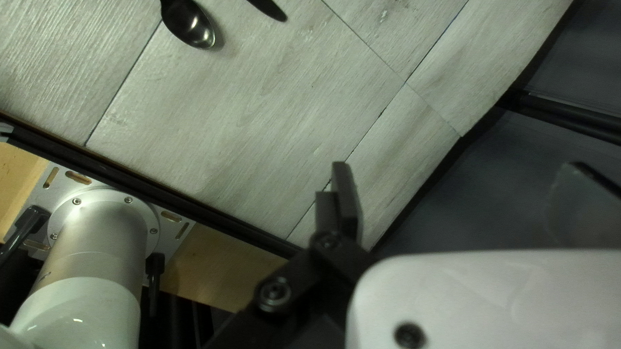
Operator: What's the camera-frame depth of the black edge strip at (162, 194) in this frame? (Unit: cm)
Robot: 45.4 cm
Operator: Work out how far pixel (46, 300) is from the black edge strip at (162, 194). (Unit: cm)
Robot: 18.6 cm
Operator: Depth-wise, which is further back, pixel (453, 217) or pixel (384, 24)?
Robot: pixel (453, 217)
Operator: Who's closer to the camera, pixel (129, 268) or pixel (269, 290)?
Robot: pixel (269, 290)
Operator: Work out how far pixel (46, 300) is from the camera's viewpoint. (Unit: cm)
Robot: 28.8 cm
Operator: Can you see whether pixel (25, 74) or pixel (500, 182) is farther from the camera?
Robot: pixel (500, 182)
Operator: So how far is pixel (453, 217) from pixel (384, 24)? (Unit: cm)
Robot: 37.1 cm
